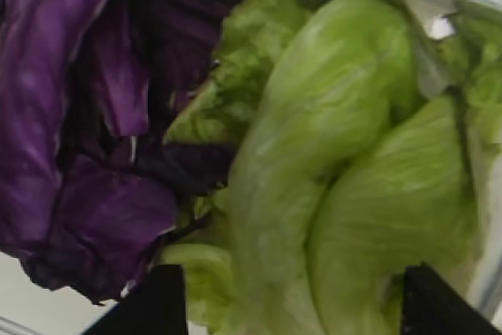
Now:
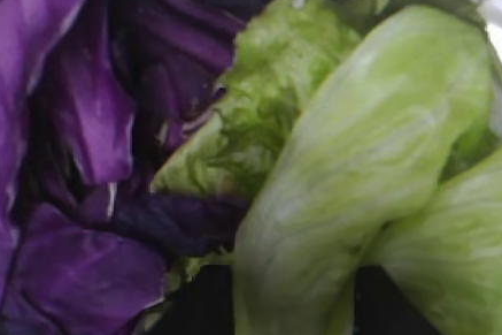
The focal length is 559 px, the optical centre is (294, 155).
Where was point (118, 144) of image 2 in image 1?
[137, 105]
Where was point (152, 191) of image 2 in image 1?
[164, 143]
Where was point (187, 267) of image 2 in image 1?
[194, 207]
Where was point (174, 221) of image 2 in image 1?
[180, 166]
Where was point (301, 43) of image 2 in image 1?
[272, 23]
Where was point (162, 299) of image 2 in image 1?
[174, 228]
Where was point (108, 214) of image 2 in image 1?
[131, 161]
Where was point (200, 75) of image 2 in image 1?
[199, 53]
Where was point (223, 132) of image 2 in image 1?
[218, 94]
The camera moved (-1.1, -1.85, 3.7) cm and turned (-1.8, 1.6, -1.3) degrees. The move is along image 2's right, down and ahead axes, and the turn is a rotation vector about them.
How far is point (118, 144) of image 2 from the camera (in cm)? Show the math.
Match in image 1: (137, 105)
Lens distortion: small
Without the rotation = (137, 105) rotated by (1.8, -1.6, 1.3) degrees = (121, 83)
Shift in y = 83 - 144 = -61 px
Pixels from centre = 83 - 155 = -72 px
Depth = (focal length * move down - pixels from centre * move ahead) / shift = (559 * (-1.85) - (-72) * 3.7) / (-61) = (-1034.15 - (-266.4)) / (-61) = -767.75 / (-61) = 12.6 cm
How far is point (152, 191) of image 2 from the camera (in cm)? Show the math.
Match in image 1: (164, 143)
Lens distortion: small
Without the rotation = (164, 143) rotated by (1.8, -1.6, 1.3) degrees = (148, 122)
Shift in y = 122 - 191 = -69 px
Pixels from centre = 122 - 155 = -33 px
Depth = (focal length * move down - pixels from centre * move ahead) / shift = (559 * (-1.85) - (-33) * 3.7) / (-69) = (-1034.15 - (-122.1)) / (-69) = -912.05 / (-69) = 13.2 cm
